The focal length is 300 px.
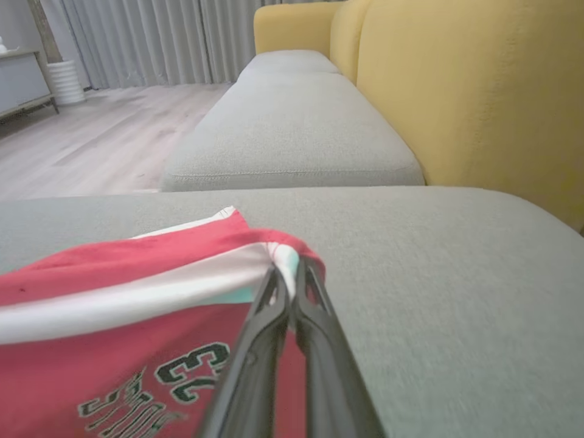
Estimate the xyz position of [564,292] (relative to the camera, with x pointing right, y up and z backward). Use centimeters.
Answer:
(24.6, -6.6, -26.0)

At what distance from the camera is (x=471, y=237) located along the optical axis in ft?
1.078

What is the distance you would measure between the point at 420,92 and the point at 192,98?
2.628 metres

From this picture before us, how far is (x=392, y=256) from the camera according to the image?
29.9 centimetres

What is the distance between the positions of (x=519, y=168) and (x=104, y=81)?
13.990 ft

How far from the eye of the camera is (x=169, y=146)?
5.840 feet

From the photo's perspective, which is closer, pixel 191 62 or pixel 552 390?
pixel 552 390

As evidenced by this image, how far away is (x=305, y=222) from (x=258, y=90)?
35.26 inches

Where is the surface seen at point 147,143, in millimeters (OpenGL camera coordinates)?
(-880, 460, -1847)

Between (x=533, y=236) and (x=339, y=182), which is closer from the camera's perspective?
(x=533, y=236)

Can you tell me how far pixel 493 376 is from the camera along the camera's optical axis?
195mm

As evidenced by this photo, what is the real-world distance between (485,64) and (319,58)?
1717mm

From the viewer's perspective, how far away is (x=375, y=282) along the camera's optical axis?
0.881 ft

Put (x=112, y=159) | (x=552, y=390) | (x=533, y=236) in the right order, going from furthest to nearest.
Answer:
(x=112, y=159), (x=533, y=236), (x=552, y=390)

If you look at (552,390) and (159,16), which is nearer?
(552,390)

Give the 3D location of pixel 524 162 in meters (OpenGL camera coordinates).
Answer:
(0.395, 0.097, -0.513)

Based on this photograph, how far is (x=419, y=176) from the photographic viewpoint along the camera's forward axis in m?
0.621

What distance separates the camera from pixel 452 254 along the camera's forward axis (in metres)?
0.303

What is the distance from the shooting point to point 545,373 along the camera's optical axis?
19.7 cm

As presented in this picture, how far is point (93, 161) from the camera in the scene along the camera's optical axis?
163.6 centimetres

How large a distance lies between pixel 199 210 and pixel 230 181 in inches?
8.73

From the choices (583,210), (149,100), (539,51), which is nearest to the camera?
(539,51)

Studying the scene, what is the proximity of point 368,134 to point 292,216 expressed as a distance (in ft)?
1.382
